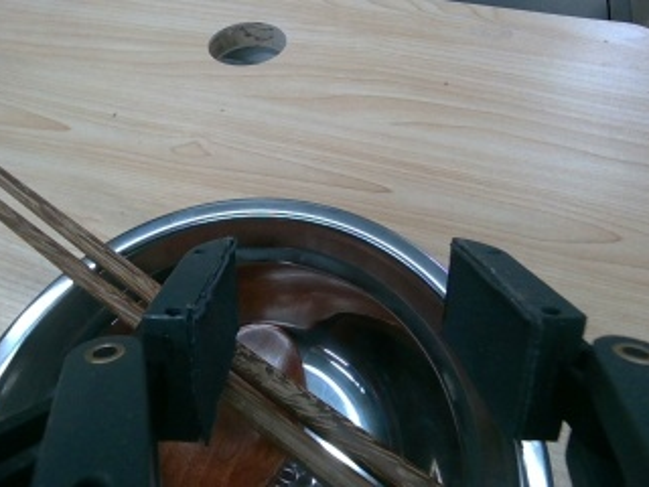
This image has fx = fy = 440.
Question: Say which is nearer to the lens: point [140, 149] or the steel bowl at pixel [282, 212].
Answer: The steel bowl at pixel [282, 212], I think.

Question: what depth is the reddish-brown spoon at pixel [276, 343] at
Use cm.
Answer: I'd say 14.0 cm.

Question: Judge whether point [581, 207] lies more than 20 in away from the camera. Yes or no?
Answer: no

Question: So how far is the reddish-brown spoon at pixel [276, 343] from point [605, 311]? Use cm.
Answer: Estimated: 12.6 cm.

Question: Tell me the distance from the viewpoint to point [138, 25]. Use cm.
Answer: It's about 29.3 cm away.

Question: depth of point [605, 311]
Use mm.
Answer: Maybe 171 mm.

